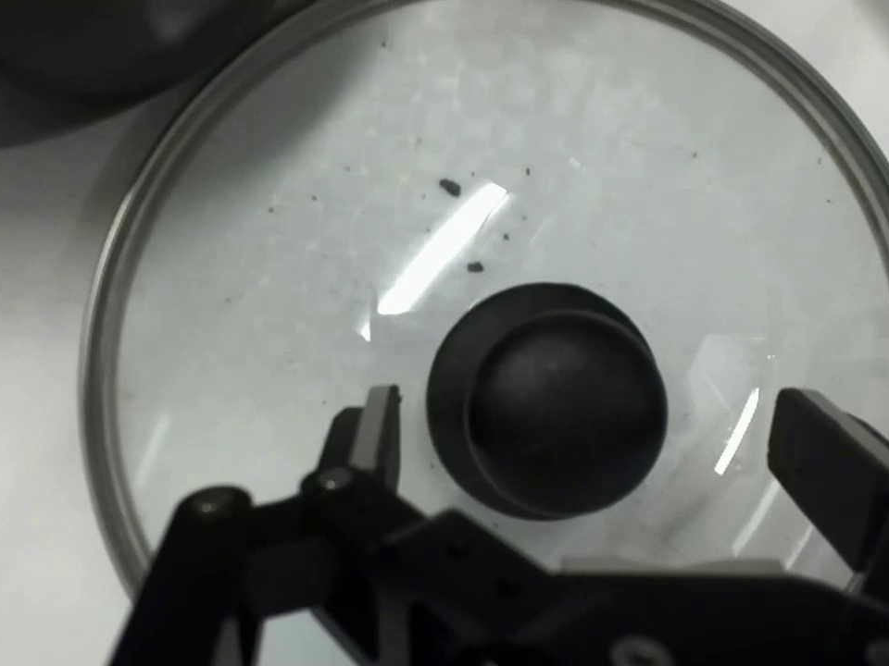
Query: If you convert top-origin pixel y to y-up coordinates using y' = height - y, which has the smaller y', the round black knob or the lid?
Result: the round black knob
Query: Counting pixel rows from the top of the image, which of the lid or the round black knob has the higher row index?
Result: the round black knob
